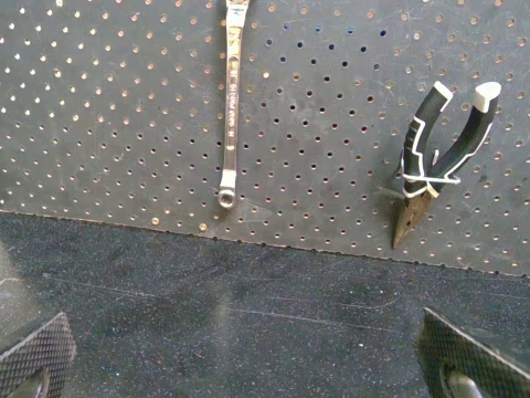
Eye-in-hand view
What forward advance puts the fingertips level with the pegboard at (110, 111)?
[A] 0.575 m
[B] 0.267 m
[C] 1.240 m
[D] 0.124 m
B
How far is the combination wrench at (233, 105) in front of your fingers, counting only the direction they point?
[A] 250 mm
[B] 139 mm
A
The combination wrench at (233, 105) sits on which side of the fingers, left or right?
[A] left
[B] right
A
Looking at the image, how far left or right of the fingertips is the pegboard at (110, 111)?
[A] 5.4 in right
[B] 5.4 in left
B
